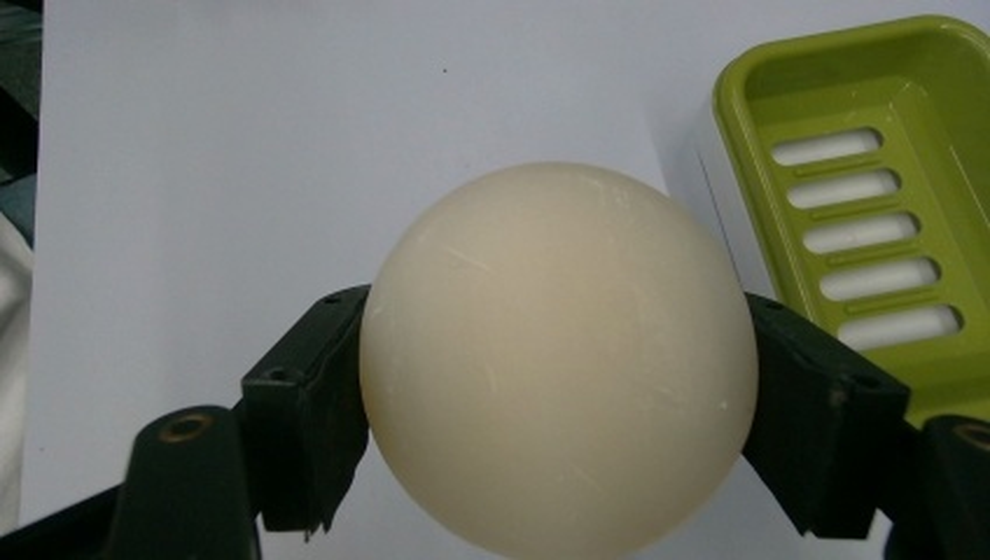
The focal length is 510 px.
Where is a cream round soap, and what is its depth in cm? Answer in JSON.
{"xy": [559, 348], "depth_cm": 7.1}
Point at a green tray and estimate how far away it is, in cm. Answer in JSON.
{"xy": [853, 106], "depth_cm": 19.0}
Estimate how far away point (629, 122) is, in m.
0.204
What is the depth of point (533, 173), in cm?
7.8
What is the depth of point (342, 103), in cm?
21.2
